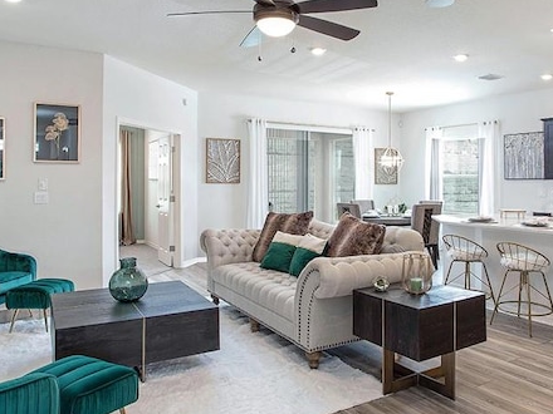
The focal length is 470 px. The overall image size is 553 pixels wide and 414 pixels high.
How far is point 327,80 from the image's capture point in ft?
22.8

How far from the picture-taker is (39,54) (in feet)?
16.7

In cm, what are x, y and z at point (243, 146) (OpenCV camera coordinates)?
(-57, -103, 818)

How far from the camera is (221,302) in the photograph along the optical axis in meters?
5.24

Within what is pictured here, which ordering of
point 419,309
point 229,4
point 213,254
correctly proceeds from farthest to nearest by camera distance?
point 213,254 > point 229,4 > point 419,309

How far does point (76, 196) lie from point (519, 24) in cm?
479

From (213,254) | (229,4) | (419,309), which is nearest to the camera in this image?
(419,309)

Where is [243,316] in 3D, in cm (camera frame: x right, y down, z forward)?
(-33, 109, 463)

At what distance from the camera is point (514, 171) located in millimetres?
7820

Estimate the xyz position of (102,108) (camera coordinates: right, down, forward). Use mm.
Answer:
(-1952, -1098, 5409)

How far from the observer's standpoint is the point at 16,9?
13.5ft

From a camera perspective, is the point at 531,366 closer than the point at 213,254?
Yes

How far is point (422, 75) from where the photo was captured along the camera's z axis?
6.60 m

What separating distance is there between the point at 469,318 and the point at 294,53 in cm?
370

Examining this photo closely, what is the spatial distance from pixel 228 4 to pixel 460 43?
8.38 ft

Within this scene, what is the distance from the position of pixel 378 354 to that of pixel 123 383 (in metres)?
2.10

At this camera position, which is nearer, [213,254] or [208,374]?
[208,374]

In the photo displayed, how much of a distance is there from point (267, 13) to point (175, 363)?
2.47 m

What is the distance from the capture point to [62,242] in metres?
5.21

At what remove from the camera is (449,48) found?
5.26 m

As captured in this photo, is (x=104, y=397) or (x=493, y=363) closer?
(x=104, y=397)

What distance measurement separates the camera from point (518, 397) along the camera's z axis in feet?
9.49

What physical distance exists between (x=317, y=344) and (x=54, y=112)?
380cm
